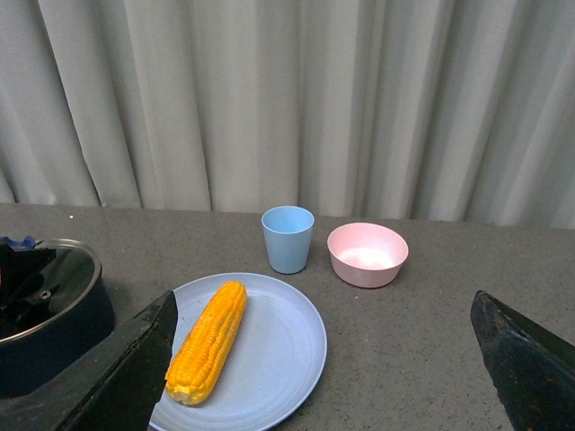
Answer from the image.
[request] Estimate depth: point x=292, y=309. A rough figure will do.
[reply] Around 0.46 m.
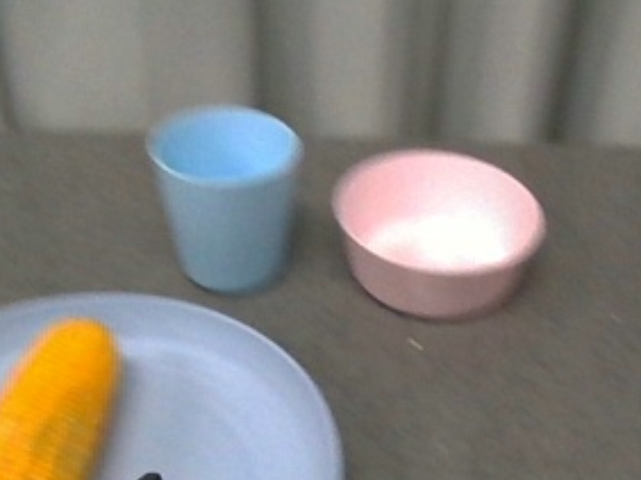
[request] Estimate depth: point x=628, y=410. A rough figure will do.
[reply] Around 0.45 m.
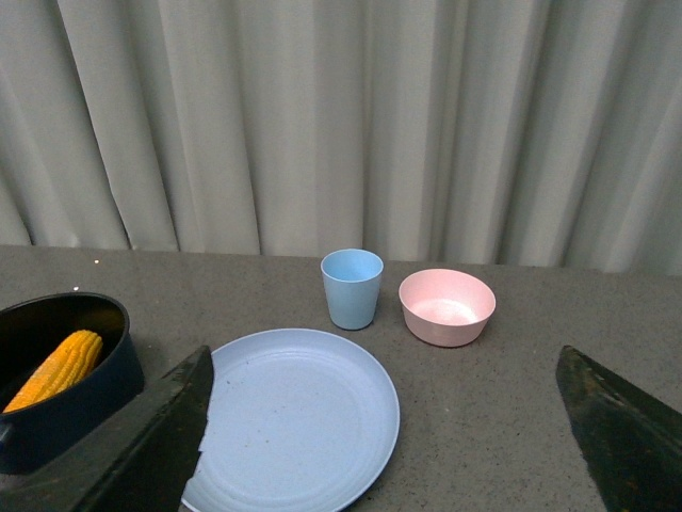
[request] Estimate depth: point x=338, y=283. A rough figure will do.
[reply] Around 0.50 m.
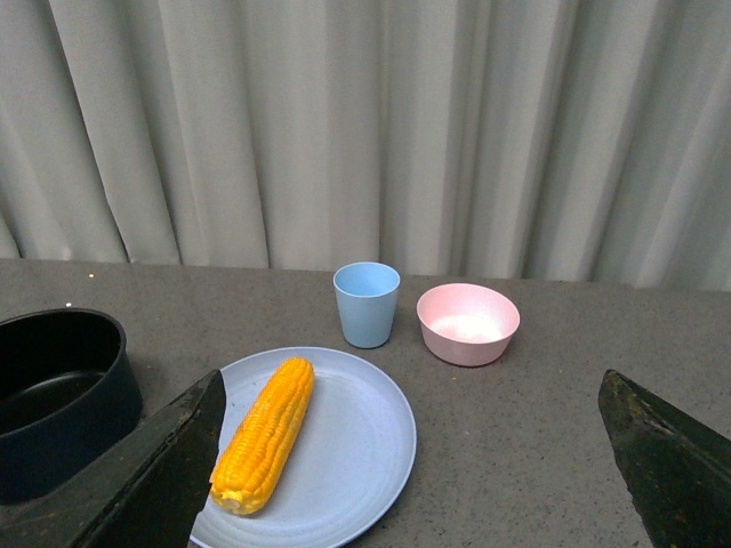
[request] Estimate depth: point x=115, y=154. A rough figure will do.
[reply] Around 0.62 m.
